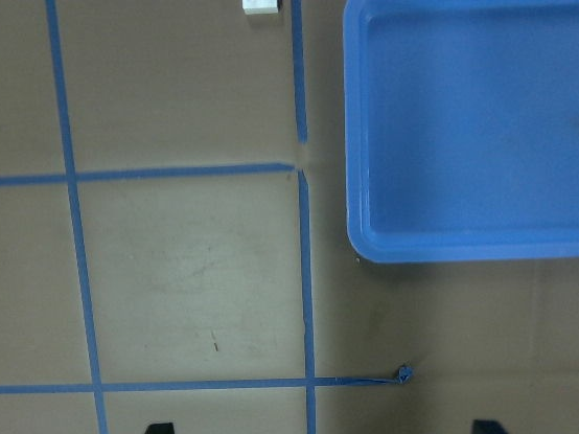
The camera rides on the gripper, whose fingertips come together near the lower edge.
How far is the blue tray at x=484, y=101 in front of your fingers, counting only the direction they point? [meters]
Around 0.324 m.
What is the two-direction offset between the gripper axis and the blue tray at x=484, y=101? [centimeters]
Right 17.7 cm, up 17.0 cm.
